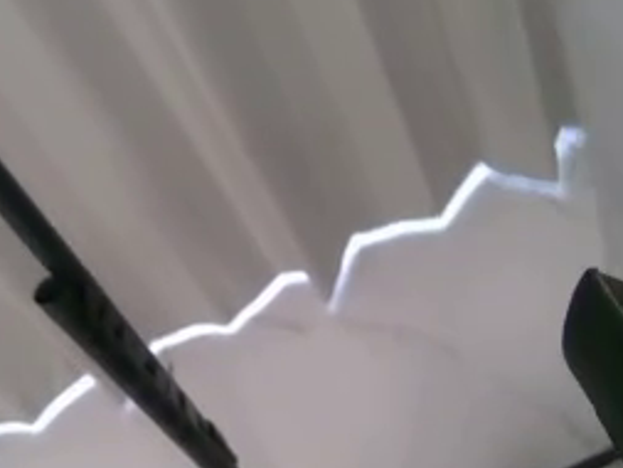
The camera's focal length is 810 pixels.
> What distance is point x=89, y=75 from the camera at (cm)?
Approx. 105.1 cm
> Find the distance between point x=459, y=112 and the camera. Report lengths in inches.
Approx. 51.8 in
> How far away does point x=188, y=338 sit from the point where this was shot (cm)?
Approx. 138.8 cm
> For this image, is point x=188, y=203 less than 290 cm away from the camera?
Yes
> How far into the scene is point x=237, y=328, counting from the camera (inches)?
Approx. 54.2 in
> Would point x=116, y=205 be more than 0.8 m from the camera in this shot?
Yes
